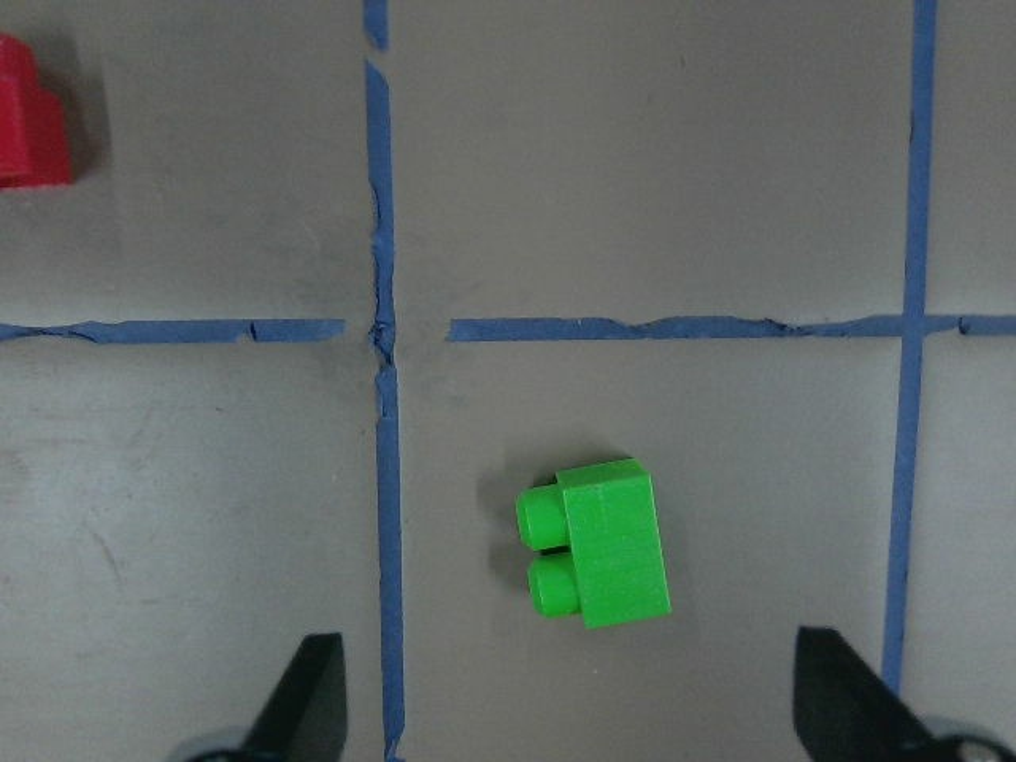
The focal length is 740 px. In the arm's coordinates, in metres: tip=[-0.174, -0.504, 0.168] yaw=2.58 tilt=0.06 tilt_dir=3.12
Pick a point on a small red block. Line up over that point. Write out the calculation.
Small red block: pixel (34, 134)
Going straight down, the gripper lands at: (523, 495)
Offset right in the picture ~ -0.185 m
Offset up in the picture ~ 0.149 m
Picture right, in the arm's axes = (cos(yaw), sin(yaw)) = (cos(2.58), sin(2.58)) = (-0.846, 0.533)
Picture up, in the arm's axes = (-sin(yaw), cos(yaw)) = (-0.533, -0.846)
Move = offset right * picture right + offset up * picture up = -0.185 * (-0.846, 0.533) + 0.149 * (-0.533, -0.846) = (0.077, -0.225) m
New position = tip + move = (-0.174, -0.504) + (0.077, -0.225) = (-0.097, -0.729) m
Length of the move = sqrt(0.077**2 + (-0.225)**2) = 0.238 m
Already lined up (within 0.02 m)? 0.238 >= 0.02, so no
